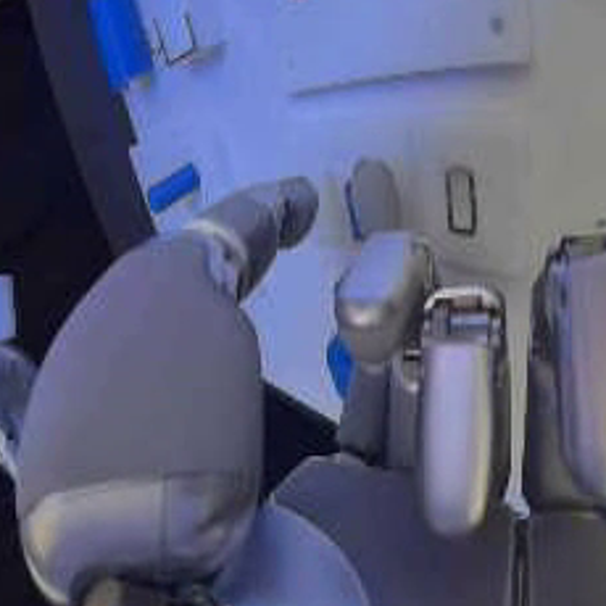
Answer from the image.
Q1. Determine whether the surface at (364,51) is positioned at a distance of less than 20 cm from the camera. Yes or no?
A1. yes

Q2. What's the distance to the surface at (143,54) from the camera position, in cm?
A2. approx. 21.3 cm

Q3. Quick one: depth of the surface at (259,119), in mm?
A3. approx. 178 mm

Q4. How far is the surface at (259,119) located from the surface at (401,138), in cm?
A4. approx. 8.2 cm

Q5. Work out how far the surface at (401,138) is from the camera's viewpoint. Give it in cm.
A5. approx. 13.2 cm

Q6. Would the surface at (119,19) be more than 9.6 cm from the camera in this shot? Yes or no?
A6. yes

